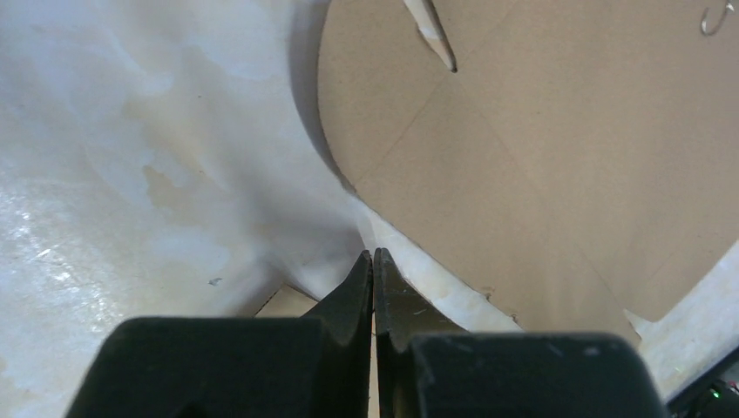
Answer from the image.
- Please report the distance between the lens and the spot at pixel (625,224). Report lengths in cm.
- 24.0cm
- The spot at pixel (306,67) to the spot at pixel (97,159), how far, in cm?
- 6.6cm
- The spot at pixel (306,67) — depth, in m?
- 0.120m
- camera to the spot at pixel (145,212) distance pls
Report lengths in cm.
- 11.6cm
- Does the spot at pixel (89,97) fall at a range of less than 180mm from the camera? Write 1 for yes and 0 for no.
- 1
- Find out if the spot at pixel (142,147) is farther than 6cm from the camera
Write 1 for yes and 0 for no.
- 1
